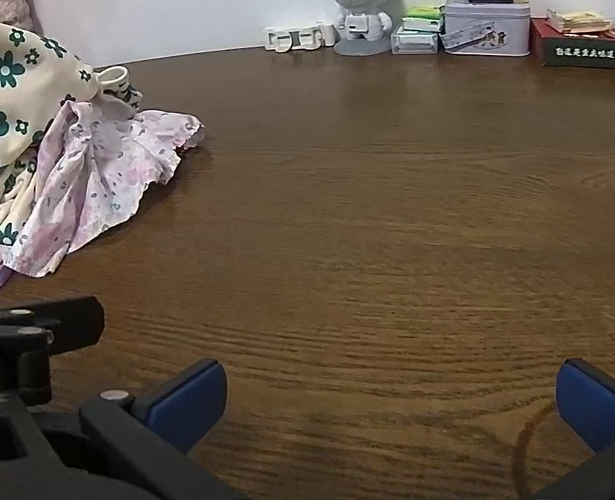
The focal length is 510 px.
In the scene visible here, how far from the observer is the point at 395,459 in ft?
0.658

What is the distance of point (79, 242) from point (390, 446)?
0.273 m

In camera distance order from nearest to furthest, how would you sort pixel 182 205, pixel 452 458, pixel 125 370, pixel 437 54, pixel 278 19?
pixel 452 458, pixel 125 370, pixel 182 205, pixel 437 54, pixel 278 19

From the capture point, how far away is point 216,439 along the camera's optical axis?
224mm

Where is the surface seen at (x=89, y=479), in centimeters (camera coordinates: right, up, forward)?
(-3.1, -3.1, 6.2)

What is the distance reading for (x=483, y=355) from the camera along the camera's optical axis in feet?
0.769

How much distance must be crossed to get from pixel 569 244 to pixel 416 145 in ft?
0.538

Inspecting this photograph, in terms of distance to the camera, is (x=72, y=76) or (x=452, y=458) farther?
(x=72, y=76)

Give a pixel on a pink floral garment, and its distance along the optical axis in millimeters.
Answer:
(107, 176), 397 millimeters

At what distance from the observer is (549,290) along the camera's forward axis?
259 mm

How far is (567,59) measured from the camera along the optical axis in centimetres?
50.7

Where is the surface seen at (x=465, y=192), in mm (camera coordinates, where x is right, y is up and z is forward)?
(108, 39, 346)

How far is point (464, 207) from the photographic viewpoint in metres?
0.331

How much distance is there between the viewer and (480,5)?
21.08 inches

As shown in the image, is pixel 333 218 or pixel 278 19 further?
pixel 278 19

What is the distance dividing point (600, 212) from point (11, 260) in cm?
40.6

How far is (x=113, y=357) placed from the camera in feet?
0.901

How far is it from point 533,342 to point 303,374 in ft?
0.368
